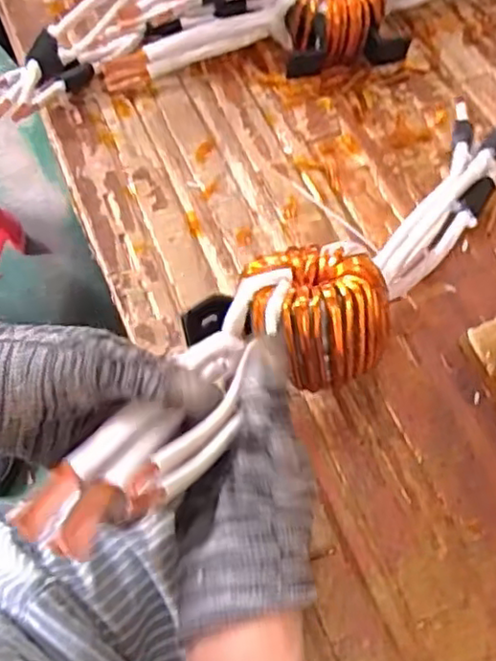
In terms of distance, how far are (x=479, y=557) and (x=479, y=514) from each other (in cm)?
2.4

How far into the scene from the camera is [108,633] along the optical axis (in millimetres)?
420

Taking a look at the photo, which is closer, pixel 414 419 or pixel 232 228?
pixel 414 419

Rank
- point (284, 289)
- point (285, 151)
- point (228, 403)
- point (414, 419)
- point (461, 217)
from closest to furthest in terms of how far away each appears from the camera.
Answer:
point (228, 403), point (284, 289), point (414, 419), point (461, 217), point (285, 151)

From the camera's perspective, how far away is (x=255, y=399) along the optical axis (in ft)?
0.902

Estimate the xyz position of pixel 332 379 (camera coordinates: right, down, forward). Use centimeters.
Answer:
(4.6, 2.7, 35.4)

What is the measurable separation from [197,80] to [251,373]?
0.367m

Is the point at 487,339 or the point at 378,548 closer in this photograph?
the point at 378,548

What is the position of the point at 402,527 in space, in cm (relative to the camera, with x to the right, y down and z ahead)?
(8.5, 10.8, 35.3)

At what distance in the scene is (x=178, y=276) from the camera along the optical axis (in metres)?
0.455

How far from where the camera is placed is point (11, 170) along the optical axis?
1564 millimetres

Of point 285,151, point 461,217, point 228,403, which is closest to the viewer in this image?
point 228,403

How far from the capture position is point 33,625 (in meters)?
0.408

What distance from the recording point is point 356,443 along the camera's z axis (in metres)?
0.382

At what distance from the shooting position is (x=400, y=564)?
13.51 inches

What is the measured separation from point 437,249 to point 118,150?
0.844 ft

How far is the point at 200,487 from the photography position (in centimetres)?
32.2

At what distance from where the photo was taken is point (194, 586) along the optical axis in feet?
0.882

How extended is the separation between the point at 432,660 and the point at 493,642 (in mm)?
33

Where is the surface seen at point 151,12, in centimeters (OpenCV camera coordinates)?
(-7.4, -24.6, 52.4)

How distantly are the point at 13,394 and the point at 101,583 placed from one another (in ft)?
0.628

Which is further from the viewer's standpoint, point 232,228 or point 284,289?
point 232,228

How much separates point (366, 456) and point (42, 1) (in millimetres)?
530
